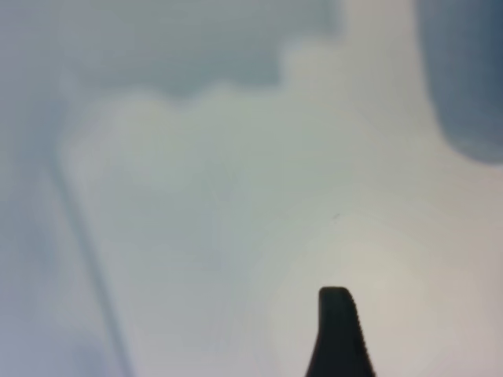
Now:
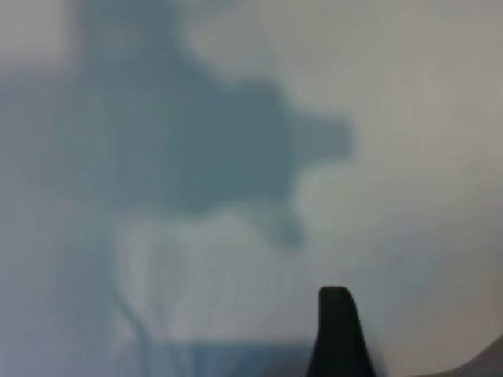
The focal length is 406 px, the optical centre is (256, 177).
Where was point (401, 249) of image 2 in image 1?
out of view
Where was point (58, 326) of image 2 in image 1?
out of view
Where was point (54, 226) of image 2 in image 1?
out of view
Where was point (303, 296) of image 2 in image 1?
out of view
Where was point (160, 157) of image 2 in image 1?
out of view
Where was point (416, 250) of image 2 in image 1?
out of view
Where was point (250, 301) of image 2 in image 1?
out of view
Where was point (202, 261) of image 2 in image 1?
out of view
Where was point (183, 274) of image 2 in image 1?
out of view
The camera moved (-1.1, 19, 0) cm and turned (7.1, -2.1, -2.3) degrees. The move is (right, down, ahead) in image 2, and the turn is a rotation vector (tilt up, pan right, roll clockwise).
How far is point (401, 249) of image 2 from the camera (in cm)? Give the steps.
In image 1: out of view, so can't triangulate
Depth ~ 25.3 cm
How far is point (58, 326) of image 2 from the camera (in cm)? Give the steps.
In image 1: out of view, so can't triangulate
Depth ~ 24.1 cm
